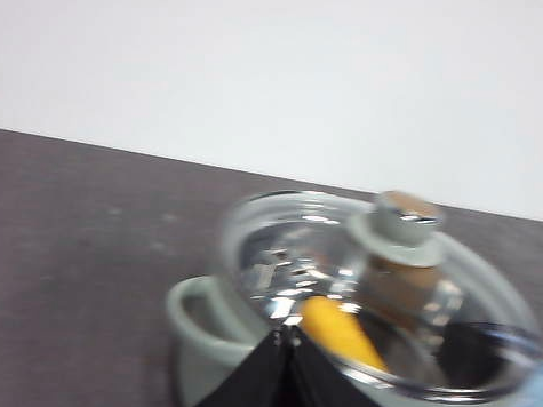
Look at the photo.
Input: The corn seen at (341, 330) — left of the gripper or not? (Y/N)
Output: N
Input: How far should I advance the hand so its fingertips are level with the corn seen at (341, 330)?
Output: Approximately 22.9 cm.
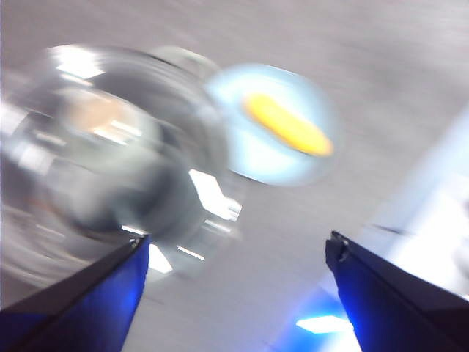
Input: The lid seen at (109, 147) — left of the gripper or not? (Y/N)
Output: Y
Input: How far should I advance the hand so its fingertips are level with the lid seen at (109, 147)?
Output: Approximately 16.9 cm.
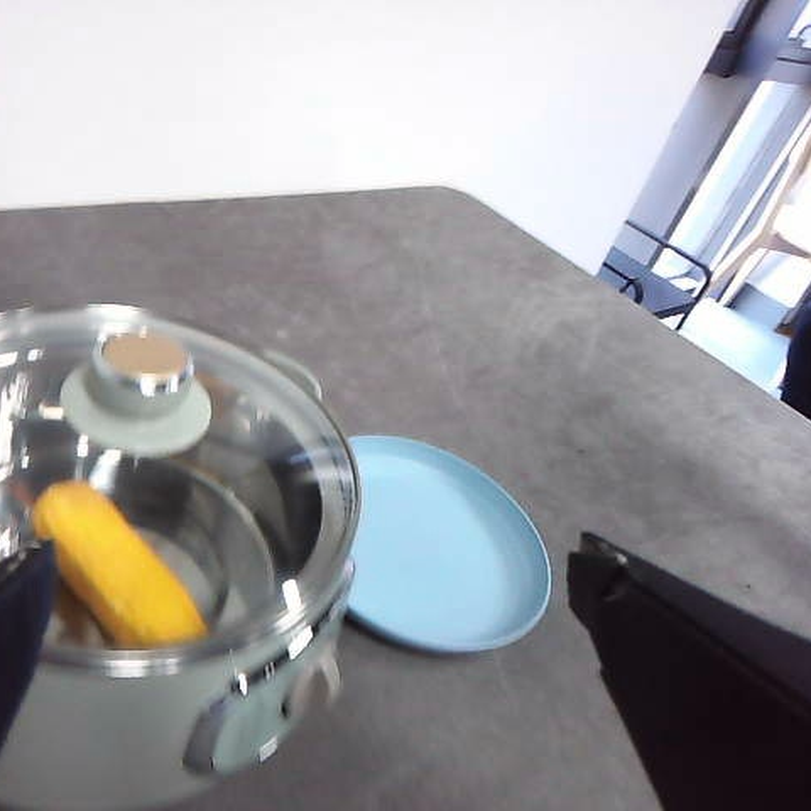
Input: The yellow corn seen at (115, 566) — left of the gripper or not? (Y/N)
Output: Y
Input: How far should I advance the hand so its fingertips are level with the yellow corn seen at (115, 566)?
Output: Approximately 22.6 cm.
